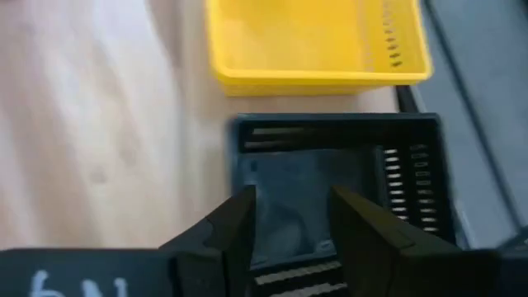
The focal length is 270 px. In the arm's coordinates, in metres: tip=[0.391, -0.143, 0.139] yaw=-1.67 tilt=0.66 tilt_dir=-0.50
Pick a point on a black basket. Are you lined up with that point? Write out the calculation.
Black basket: pixel (412, 165)
Where the gripper would land if lowered vertically: (232, 205)
Gap right in the picture ≈ 0.145 m
Gap up in the picture ≈ 0.034 m
Picture right, in the arm's axes = (cos(yaw), sin(yaw)) = (cos(-1.67), sin(-1.67)) = (-0.099, -0.995)
Picture up, in the arm's axes = (-sin(yaw), cos(yaw)) = (0.995, -0.099)
Move = gap right × picture right + gap up × picture up = 0.145 × (-0.099, -0.995) + 0.034 × (0.995, -0.099) = (0.019, -0.148) m
Target = tip + move = (0.391, -0.143) + (0.019, -0.148) = (0.410, -0.291) m
Length of the move = √(0.019² + (-0.148)²) = 0.149 m
Lined up (within 0.02 m)? 0.149 ≥ 0.02, so no
